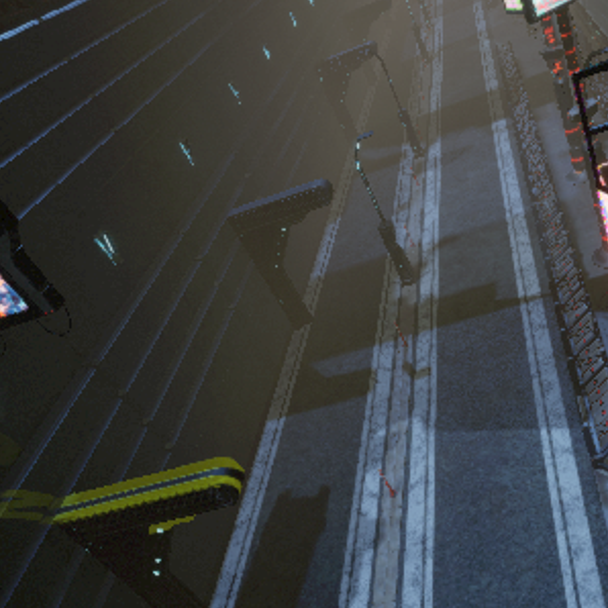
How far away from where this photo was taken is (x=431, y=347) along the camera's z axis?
20230 millimetres

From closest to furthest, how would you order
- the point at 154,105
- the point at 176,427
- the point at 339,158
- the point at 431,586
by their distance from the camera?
the point at 431,586 < the point at 176,427 < the point at 154,105 < the point at 339,158

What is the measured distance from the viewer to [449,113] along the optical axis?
122 feet

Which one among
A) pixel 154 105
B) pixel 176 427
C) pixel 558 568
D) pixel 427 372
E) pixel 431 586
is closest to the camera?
pixel 558 568

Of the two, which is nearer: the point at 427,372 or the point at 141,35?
the point at 427,372

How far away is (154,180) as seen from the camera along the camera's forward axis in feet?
66.2

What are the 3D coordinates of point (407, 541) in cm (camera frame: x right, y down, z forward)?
(244, 556, 1476)

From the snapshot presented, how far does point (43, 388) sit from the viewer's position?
14310 millimetres

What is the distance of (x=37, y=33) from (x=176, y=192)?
5.31 metres

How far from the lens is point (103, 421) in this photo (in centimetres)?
1525

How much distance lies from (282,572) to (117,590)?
381cm

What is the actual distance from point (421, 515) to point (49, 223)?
1051 centimetres

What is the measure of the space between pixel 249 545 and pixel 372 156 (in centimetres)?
2493

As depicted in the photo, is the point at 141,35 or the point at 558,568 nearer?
the point at 558,568

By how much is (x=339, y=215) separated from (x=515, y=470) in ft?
63.7

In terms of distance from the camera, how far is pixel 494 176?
27997mm

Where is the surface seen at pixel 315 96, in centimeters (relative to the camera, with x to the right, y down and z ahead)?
(95, -1091, 3602)

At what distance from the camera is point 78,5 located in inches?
755

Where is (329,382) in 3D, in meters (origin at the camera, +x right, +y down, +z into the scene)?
(0.97, 2.58, 21.32)

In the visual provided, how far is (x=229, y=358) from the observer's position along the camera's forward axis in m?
20.4

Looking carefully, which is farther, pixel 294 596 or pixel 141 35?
pixel 141 35

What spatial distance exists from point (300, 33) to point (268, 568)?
30.3m

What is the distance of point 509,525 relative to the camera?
13.7m
